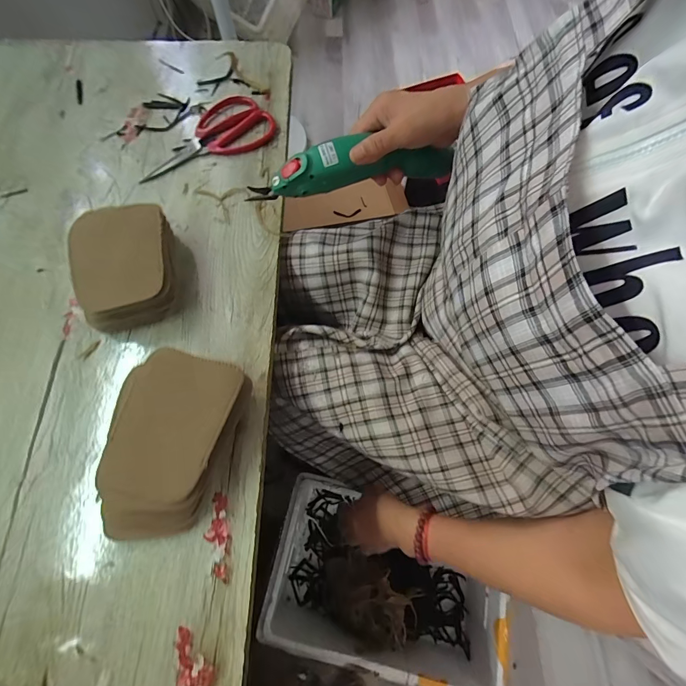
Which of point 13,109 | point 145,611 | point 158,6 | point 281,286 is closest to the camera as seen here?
point 145,611

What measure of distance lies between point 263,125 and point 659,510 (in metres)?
0.553

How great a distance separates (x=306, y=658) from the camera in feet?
1.792

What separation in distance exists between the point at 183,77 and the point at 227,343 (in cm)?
45.4

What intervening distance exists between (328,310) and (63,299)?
0.978 feet

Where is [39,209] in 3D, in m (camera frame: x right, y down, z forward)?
(-0.382, -0.169, 0.427)

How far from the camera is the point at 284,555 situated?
59.9cm

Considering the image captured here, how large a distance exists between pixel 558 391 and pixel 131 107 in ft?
2.125

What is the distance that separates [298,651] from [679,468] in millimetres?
638

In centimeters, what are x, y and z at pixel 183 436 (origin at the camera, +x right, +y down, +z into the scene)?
(-12.7, 7.5, 27.4)

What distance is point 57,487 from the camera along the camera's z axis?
30.7 cm

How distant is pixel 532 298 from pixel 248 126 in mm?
465

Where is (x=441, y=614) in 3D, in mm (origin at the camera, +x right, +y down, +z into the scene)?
(198, 544, 691)

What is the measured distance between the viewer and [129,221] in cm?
35.2

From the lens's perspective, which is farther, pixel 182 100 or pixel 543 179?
pixel 182 100

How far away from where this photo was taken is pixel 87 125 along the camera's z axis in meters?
0.477

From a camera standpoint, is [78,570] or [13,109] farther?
[13,109]

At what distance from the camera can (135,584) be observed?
28.1 cm

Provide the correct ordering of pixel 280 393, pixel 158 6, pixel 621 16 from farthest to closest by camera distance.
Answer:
pixel 158 6 > pixel 280 393 > pixel 621 16

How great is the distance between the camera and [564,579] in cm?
27.0

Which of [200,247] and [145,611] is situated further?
[200,247]

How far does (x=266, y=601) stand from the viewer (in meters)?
0.571

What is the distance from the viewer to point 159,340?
0.360 metres
